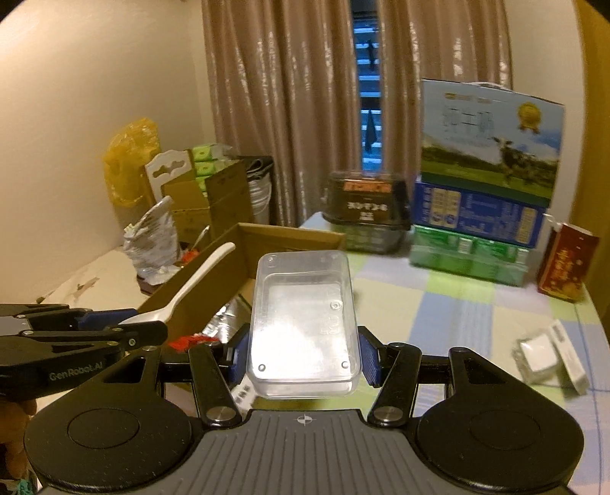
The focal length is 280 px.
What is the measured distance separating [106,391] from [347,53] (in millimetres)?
1638

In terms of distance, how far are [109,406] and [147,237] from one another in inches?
46.34

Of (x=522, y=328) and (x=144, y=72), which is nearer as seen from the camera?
(x=522, y=328)

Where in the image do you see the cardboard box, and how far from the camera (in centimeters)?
[289, 232], 49.6 centimeters

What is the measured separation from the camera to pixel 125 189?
1.252 metres

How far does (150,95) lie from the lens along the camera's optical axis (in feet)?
4.427

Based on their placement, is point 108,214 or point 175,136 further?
point 175,136

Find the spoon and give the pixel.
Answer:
(190, 286)

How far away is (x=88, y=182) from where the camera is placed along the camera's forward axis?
1.172m

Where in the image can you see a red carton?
[565,262]

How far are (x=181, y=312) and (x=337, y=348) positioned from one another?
35.7 centimetres

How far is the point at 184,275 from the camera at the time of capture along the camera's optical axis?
1.340 ft

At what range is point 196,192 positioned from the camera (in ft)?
3.706

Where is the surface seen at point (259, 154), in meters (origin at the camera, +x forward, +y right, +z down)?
(1.787, -0.303, -0.732)

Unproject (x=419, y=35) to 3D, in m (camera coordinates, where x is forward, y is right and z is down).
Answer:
(1.001, 0.581, -1.149)

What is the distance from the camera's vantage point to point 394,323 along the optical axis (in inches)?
18.17

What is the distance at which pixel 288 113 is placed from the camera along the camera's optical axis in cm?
152.2

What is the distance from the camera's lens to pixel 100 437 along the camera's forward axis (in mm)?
39

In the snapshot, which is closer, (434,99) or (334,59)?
(434,99)

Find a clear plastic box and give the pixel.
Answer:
(302,324)

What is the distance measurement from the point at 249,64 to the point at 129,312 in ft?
5.971
